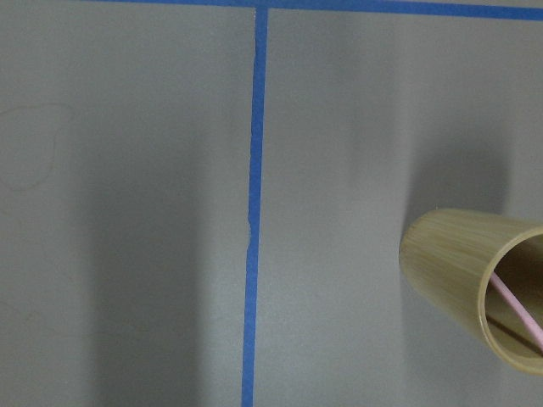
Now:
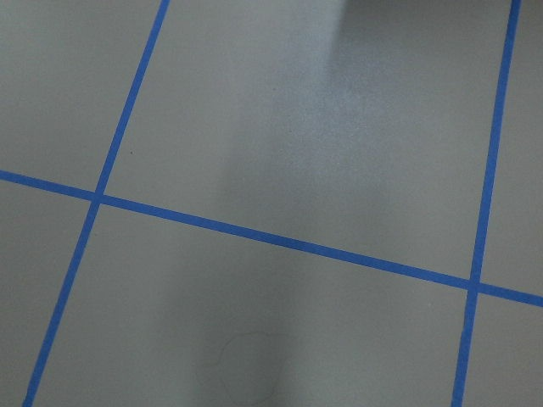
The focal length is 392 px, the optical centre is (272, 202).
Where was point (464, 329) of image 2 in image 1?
[256, 54]
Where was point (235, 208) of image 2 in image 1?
out of view
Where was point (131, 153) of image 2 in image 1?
out of view
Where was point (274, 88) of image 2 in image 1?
out of view
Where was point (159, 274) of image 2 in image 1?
out of view
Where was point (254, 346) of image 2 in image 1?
[18, 124]
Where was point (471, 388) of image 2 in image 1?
[270, 119]
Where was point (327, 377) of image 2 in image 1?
[108, 141]
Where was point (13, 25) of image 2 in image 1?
out of view
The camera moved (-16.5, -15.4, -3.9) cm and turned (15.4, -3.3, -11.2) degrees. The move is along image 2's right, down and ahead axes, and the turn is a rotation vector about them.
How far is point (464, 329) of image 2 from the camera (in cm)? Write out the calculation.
Same point in image 1: (256, 54)
Lens distortion: small
Without the rotation = (256, 54) rotated by (-15.4, 3.3, 11.2) degrees = (296, 167)
Shift in x = 296 - 464 = -168 px
Pixels from centre = 296 - 272 = 24 px
Depth = (focal length * move right - pixels from centre * move ahead) / shift = (392 * (-16.5) - 24 * (-3.9)) / (-168) = (-6468 - (-93.6)) / (-168) = -6374.4 / (-168) = 37.9 cm
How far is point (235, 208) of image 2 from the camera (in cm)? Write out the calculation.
Same point in image 1: out of view, so can't triangulate
Estimated depth ≈ 41.3 cm
